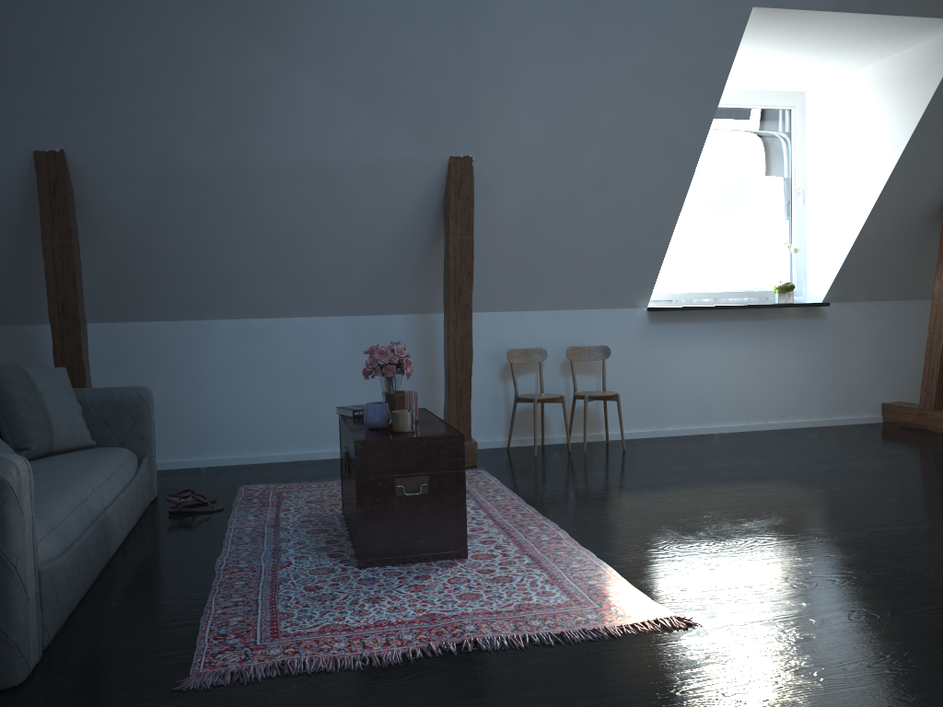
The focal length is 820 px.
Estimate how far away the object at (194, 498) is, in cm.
421.4
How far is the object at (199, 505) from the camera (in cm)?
406.8
